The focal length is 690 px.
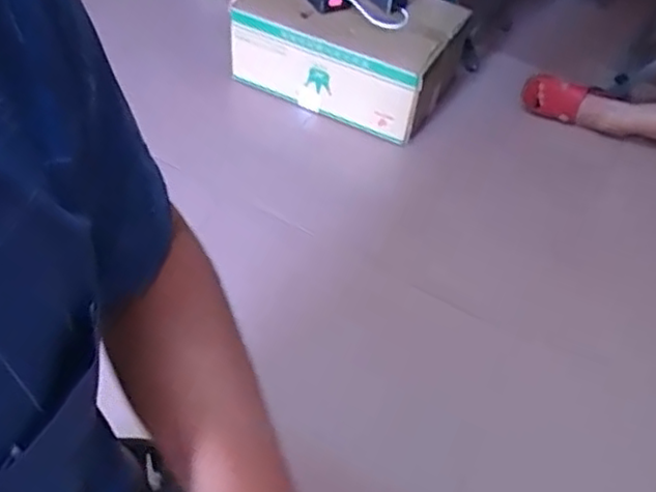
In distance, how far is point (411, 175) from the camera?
1542 millimetres

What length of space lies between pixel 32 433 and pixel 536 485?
39.08 inches

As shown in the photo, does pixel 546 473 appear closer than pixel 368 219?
Yes

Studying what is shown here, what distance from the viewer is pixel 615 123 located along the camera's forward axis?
147.9cm

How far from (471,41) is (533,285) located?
54.4 centimetres

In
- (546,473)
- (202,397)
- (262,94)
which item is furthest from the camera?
(262,94)

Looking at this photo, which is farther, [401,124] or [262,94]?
[262,94]

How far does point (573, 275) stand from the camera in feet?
4.615

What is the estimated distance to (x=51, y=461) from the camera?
0.295 m

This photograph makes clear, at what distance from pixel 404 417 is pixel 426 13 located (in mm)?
793

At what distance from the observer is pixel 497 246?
148.0 centimetres

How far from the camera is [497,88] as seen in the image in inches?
59.66

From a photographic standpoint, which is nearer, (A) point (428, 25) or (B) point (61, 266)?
(B) point (61, 266)

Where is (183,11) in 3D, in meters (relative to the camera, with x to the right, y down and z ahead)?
(-0.336, -0.547, 1.622)

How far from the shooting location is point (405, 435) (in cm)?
119.8

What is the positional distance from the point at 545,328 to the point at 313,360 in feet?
1.635

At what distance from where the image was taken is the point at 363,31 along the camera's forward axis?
134.3 cm

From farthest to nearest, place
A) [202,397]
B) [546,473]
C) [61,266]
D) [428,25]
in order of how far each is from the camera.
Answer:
[428,25], [546,473], [202,397], [61,266]

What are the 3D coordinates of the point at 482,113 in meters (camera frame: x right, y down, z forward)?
(0.340, -0.292, 1.519)

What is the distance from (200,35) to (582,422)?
1.147 m

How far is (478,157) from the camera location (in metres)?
1.520

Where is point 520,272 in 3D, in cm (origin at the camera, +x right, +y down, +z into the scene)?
(40.8, 5.7, 146.2)

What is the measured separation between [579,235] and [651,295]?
19.1 centimetres
